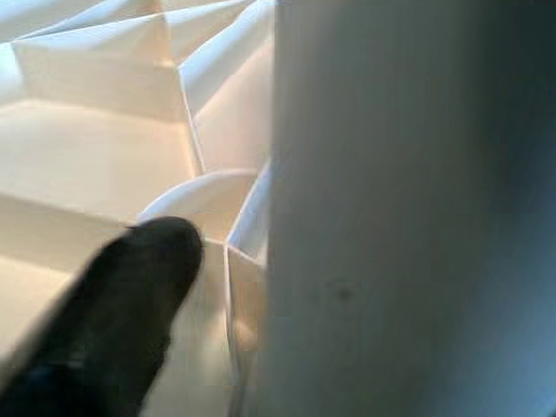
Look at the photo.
Tell me the distance between the camera and the surface at (512,135). Roughly is fine. Write numbers in words.
forty-two millimetres
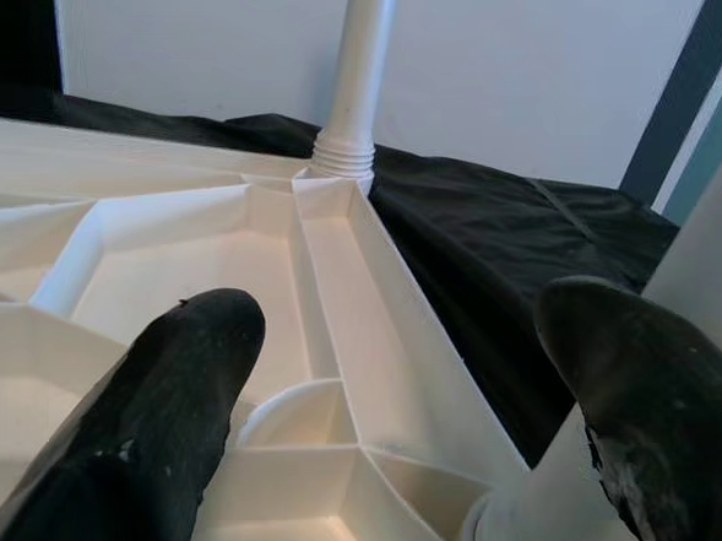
Tell me the distance between the camera and the surface at (206,6). Roughly is fine. Write numbers in words.
four hundred eighty-two millimetres
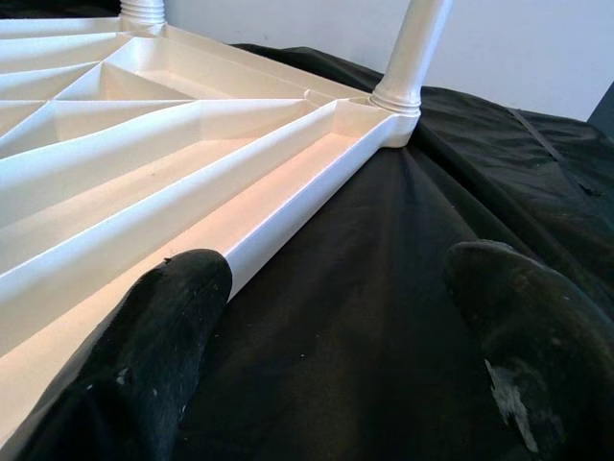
Tell me the distance between the camera and the surface at (88,182). Roughly is fine. Write numbers in words.
one hundred seventy-two millimetres
